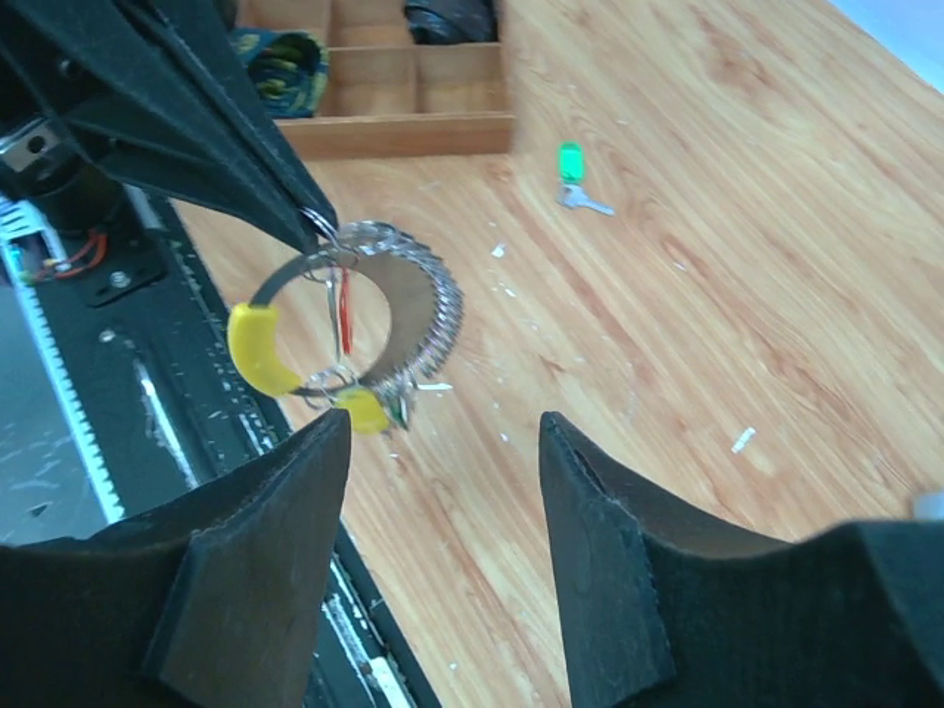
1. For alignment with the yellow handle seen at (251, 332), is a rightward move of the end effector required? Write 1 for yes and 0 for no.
0
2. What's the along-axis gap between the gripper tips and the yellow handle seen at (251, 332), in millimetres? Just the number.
50
